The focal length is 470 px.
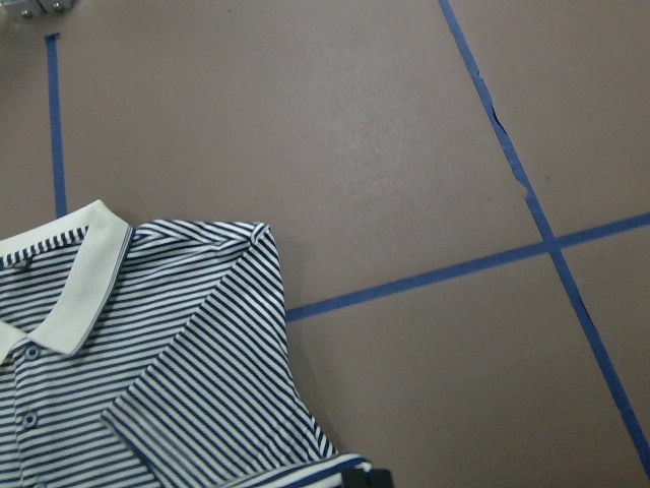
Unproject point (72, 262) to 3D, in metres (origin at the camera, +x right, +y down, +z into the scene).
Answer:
(-0.212, 0.017, 0.393)

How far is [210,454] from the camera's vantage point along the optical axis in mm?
333

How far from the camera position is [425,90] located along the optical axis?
1.448 ft

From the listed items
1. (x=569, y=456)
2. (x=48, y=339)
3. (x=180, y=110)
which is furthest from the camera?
(x=180, y=110)

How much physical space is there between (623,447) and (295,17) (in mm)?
470

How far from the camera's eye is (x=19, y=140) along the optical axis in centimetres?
44.2

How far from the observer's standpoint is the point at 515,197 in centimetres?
39.9

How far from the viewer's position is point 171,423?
13.44 inches

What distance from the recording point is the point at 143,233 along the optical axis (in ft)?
1.290

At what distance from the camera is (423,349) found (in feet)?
1.176

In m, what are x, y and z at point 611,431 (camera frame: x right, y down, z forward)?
(0.203, 0.135, 0.333)

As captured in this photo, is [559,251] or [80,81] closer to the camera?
[559,251]

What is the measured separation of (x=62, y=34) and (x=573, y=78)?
0.511 m

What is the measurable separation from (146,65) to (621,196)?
17.86 inches

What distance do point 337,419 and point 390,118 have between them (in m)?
0.264

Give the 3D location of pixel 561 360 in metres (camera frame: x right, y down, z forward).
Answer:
(0.176, 0.088, 0.351)

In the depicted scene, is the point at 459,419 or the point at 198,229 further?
the point at 198,229

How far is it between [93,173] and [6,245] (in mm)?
94

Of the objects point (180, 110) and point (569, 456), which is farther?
point (180, 110)

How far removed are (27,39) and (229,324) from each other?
1.250 ft

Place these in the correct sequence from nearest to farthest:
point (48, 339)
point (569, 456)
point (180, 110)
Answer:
point (569, 456)
point (48, 339)
point (180, 110)

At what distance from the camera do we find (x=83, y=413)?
34.8cm

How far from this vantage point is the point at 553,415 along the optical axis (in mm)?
338
